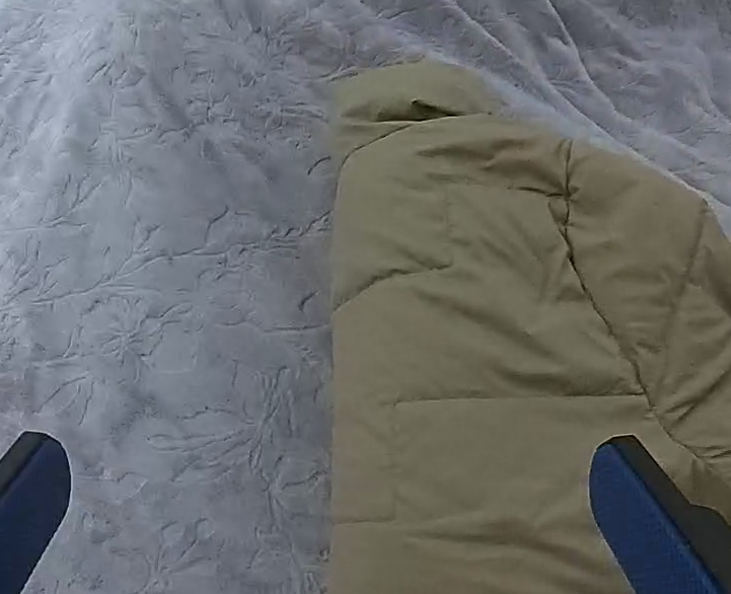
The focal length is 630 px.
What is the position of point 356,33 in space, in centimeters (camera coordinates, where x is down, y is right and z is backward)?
(-23.4, -0.6, -52.6)

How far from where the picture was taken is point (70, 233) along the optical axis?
1.507 ft

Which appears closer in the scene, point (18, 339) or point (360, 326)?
point (360, 326)

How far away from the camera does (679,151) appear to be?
21.32 inches

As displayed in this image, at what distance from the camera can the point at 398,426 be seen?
30.9cm

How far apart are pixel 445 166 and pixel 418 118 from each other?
0.054 metres

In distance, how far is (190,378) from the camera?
1.353 feet

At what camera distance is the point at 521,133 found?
1.192ft

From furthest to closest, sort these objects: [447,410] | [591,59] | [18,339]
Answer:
[591,59] > [18,339] > [447,410]

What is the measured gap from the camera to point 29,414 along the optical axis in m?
0.398

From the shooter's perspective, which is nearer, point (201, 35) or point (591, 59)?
point (201, 35)

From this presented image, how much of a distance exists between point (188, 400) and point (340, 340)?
12.0 cm

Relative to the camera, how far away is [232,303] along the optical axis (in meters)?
0.438

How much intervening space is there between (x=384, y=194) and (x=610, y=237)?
0.442ft

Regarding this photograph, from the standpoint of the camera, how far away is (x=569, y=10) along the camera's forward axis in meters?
0.596

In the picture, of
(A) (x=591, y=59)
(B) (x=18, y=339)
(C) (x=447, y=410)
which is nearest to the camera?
(C) (x=447, y=410)

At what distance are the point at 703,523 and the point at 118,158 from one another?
490 mm

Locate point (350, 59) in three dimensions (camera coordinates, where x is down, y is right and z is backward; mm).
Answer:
(-208, -12, -522)

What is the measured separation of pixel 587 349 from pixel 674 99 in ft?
1.322

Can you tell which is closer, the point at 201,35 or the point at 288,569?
the point at 288,569

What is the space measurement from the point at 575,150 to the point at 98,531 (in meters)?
0.386

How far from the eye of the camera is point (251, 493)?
0.380 meters

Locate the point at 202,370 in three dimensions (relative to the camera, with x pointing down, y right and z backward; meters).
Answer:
(0.051, -0.110, -0.416)
